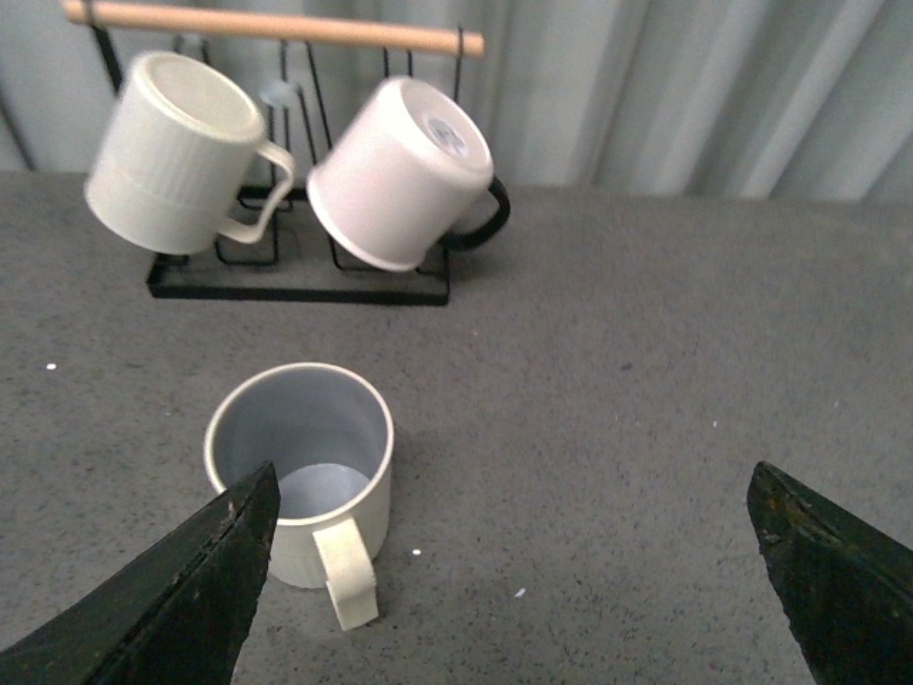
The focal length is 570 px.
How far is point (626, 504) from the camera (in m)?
0.35
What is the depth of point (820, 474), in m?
0.38
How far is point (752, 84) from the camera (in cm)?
54.8
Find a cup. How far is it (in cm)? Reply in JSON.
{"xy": [186, 136], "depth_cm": 31.2}
